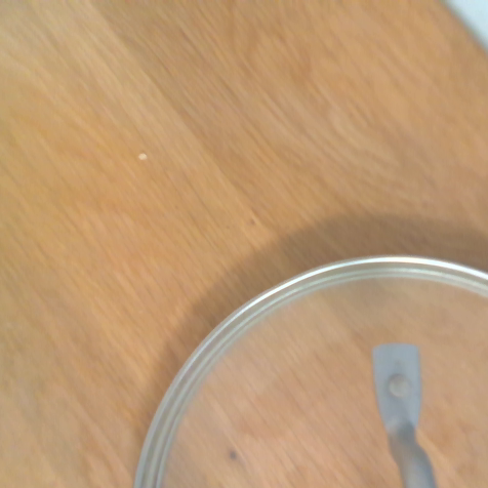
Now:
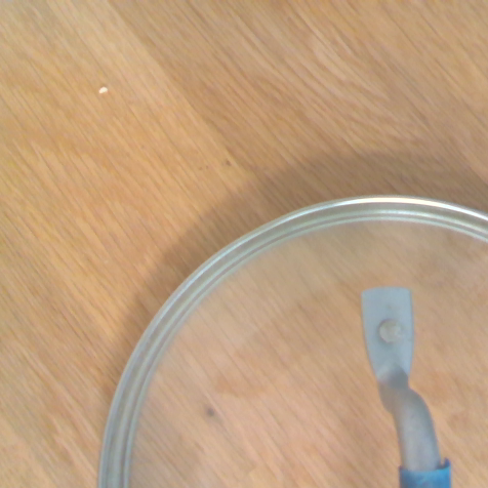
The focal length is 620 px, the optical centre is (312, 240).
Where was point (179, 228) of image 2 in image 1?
[208, 281]
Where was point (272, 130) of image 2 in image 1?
[293, 193]
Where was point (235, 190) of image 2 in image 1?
[258, 247]
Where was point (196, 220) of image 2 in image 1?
[222, 275]
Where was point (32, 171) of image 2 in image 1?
[77, 229]
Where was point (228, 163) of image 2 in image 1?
[253, 223]
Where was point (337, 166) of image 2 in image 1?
[353, 226]
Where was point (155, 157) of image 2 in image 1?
[187, 217]
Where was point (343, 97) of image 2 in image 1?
[359, 164]
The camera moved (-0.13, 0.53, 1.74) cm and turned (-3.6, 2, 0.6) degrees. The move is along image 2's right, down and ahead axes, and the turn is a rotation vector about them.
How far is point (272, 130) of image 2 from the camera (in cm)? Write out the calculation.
In image 1: (293, 193)
Lens distortion: small
Without the rotation = (293, 193) rotated by (3.6, -2, -0.6) degrees = (270, 154)
Disparity in y = 154 - 130 = 24 px
Pixels from centre = 154 - 240 = -86 px
Depth = (focal length * move down - pixels from centre * move ahead) / disparity = (620 * 0.53 - (-86) * 1.74) / 24 = (328.6 - (-149.64)) / 24 = 478.24 / 24 = 19.9 cm
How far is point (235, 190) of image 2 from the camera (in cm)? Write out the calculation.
In image 1: (258, 247)
Lens distortion: small
Without the rotation = (258, 247) rotated by (3.6, -2, -0.6) degrees = (236, 209)
Disparity in y = 209 - 190 = 19 px
Pixels from centre = 209 - 240 = -31 px
Depth = (focal length * move down - pixels from centre * move ahead) / disparity = (620 * 0.53 - (-31) * 1.74) / 19 = (328.6 - (-53.94)) / 19 = 382.54 / 19 = 20.1 cm
